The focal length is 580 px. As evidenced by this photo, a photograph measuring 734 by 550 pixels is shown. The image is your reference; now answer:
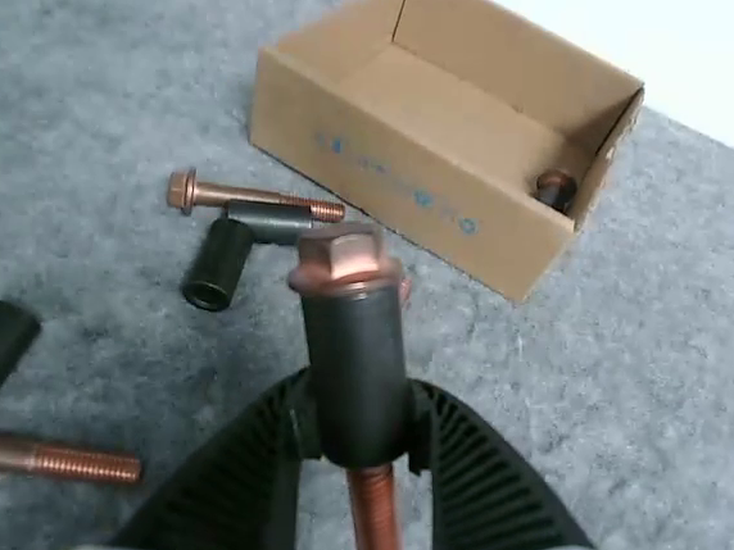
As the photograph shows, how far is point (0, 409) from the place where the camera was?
18.4cm

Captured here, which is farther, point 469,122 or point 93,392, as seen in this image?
point 469,122

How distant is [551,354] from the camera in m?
0.243

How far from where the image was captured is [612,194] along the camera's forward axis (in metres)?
0.328

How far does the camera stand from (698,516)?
209 mm

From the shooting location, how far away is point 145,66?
30.5cm

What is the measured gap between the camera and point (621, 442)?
0.730 ft

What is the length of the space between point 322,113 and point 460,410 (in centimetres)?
17.1

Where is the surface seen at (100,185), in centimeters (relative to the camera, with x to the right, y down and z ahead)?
(-11.1, -3.7, 24.8)

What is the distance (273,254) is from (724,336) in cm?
21.7

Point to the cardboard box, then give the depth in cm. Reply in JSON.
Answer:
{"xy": [394, 175], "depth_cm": 24.8}

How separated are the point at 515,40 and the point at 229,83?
0.164m

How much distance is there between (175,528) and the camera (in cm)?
7.9

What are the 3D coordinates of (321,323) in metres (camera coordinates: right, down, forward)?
(-0.008, 0.009, 0.102)

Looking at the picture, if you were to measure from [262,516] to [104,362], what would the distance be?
137 millimetres

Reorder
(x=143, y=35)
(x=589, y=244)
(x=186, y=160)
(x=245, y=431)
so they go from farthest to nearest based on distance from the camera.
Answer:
(x=143, y=35) > (x=589, y=244) > (x=186, y=160) > (x=245, y=431)

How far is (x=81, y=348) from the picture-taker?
0.661 ft

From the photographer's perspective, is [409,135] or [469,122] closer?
[409,135]
